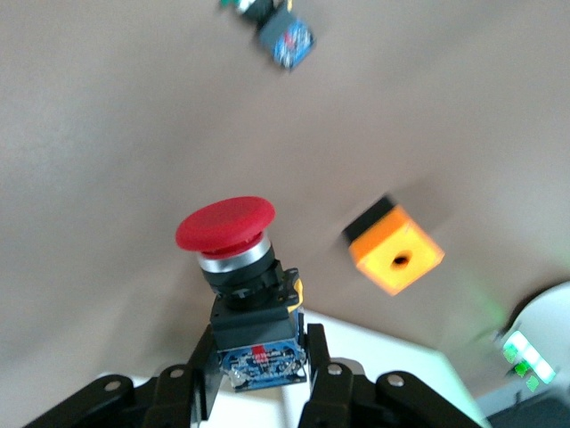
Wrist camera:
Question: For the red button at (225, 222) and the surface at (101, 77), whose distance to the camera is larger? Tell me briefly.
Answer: Probably the surface at (101, 77).

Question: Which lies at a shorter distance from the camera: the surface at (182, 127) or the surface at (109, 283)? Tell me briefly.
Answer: The surface at (182, 127) sits closer.

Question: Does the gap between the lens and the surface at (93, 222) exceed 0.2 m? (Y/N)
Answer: Y

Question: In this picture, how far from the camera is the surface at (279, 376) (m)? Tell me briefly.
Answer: I'd estimate 0.148 m.

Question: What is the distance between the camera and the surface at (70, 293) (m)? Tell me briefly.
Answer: It's roughly 0.426 m from the lens.

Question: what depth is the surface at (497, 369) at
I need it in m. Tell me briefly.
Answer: Roughly 0.682 m.

